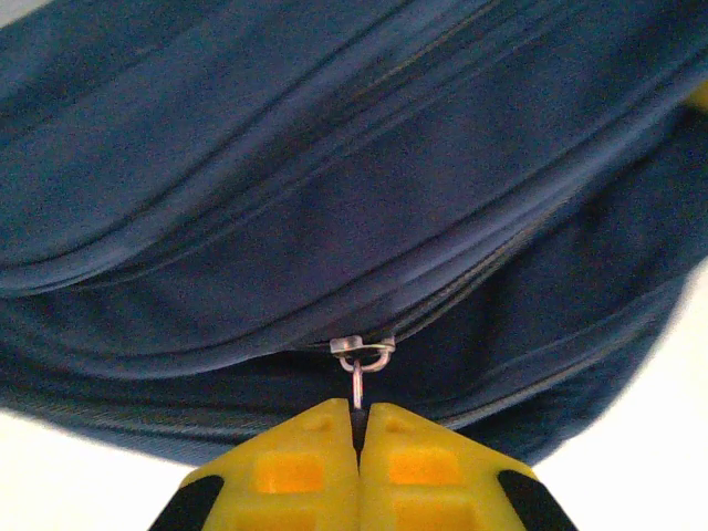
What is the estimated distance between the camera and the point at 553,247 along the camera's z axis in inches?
5.45

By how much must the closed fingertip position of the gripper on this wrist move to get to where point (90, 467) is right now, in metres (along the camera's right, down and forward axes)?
(-0.110, 0.049, 0.082)

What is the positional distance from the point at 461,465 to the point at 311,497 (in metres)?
0.02

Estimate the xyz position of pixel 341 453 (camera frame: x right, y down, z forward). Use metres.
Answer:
(-0.002, 0.031, 0.070)

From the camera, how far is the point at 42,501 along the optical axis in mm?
174

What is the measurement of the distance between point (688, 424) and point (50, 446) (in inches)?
11.88

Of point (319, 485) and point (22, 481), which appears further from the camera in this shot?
point (22, 481)

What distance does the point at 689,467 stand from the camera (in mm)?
228

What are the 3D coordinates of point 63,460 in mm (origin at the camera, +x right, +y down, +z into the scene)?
(-118, 80, 174)

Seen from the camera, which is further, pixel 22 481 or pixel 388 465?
pixel 22 481

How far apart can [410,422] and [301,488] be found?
2.3 centimetres

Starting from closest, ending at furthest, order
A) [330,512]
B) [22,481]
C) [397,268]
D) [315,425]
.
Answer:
[330,512] → [315,425] → [397,268] → [22,481]

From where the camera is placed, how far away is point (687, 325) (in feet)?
0.72

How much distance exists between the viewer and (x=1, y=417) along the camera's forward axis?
0.17m

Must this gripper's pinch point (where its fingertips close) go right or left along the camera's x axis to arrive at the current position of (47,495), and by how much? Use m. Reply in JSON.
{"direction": "left", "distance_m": 0.126}

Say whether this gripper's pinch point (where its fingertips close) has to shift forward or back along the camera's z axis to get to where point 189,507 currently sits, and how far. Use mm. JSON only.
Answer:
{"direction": "back", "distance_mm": 37}

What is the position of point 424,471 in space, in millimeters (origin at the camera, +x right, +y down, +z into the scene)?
(12, 35, 72)

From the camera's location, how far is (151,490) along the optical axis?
0.18 metres

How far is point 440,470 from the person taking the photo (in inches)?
2.82

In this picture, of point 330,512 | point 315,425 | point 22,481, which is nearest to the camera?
point 330,512

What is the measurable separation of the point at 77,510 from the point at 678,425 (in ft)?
0.94

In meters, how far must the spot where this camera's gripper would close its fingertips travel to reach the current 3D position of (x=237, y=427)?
0.05

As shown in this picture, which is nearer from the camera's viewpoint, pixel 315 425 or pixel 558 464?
pixel 315 425

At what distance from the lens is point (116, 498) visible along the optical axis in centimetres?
17.9

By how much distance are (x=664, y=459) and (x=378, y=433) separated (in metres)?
0.23

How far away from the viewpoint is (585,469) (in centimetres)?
21.7

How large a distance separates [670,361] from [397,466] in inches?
8.50
